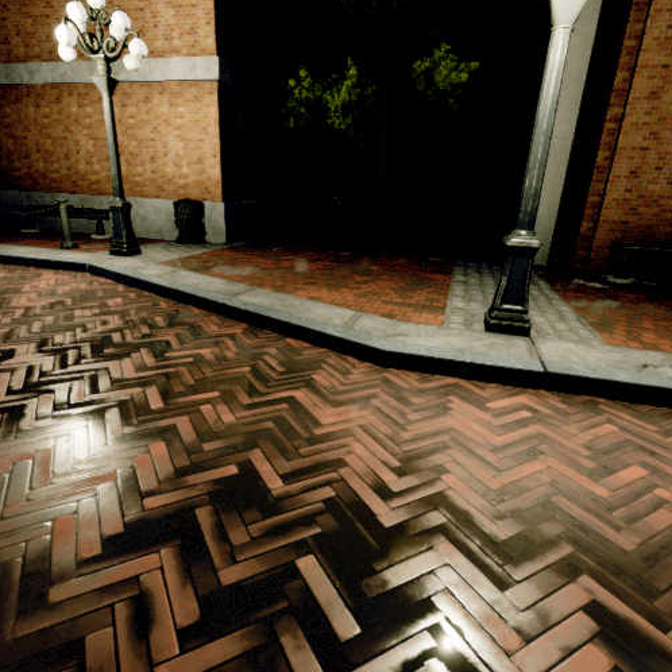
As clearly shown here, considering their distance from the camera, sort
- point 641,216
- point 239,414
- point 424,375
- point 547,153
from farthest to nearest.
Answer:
point 641,216
point 547,153
point 424,375
point 239,414

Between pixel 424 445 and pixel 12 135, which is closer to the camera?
pixel 424 445

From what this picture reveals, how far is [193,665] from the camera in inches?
48.1

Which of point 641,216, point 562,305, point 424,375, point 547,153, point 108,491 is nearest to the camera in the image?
point 108,491

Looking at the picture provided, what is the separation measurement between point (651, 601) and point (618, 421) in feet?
4.92

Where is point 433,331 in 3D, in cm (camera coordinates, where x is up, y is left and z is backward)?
(4, -90, -398)

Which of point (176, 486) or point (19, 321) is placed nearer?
point (176, 486)

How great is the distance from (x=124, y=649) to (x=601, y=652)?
146 cm

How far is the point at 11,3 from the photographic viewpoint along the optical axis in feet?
30.5

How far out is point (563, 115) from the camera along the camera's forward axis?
7928mm

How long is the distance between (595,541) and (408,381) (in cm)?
164

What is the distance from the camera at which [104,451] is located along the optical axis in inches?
86.8

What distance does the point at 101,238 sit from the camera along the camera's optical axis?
372 inches

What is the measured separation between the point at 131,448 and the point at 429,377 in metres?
2.12

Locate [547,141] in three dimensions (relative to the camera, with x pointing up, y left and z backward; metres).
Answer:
(1.58, -1.72, -3.59)

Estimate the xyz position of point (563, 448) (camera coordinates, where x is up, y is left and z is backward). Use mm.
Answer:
(-642, -1286, -2440)

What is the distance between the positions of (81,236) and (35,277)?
4095 millimetres

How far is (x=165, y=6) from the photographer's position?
846 centimetres

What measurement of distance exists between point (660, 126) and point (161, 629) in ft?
29.9

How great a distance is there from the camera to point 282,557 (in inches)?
63.4

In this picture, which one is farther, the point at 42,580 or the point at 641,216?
the point at 641,216

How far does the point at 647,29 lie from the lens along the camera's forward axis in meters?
6.74

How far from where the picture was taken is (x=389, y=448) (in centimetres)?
235
